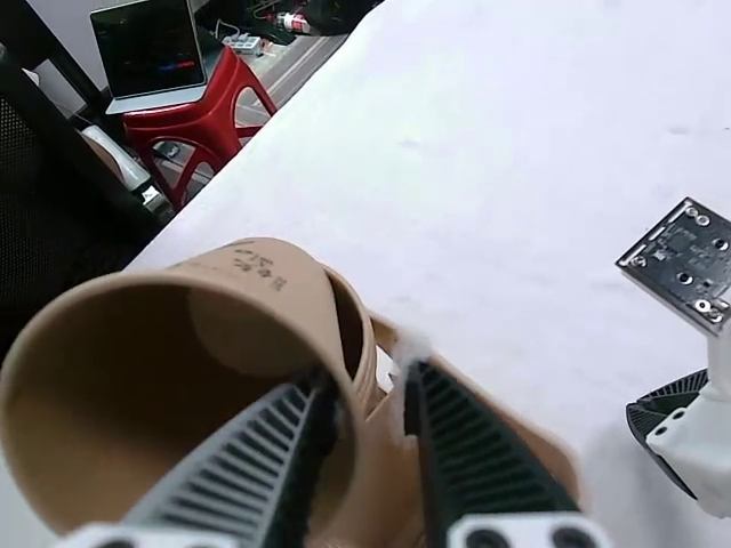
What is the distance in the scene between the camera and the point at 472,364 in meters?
0.34

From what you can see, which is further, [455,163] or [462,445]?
[455,163]

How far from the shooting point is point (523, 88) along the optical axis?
0.47 meters

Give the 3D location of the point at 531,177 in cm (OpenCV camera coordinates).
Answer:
(13.0, -7.8, 40.9)

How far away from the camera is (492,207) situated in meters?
0.40

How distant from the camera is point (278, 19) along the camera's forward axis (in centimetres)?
220.2

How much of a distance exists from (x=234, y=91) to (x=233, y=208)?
1.01 meters

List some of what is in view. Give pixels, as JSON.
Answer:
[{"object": "paper cup", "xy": [171, 344]}]

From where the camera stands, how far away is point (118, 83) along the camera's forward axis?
1.41m

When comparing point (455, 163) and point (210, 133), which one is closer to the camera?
point (455, 163)

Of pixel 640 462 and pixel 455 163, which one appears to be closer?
pixel 640 462

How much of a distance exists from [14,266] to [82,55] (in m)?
1.89

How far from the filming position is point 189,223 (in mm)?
494

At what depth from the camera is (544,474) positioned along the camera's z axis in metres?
0.09

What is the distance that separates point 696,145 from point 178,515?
428 mm

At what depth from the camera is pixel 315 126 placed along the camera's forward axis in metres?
0.52

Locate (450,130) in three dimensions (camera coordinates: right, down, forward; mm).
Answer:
(75, -131, 464)

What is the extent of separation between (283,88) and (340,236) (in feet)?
5.63
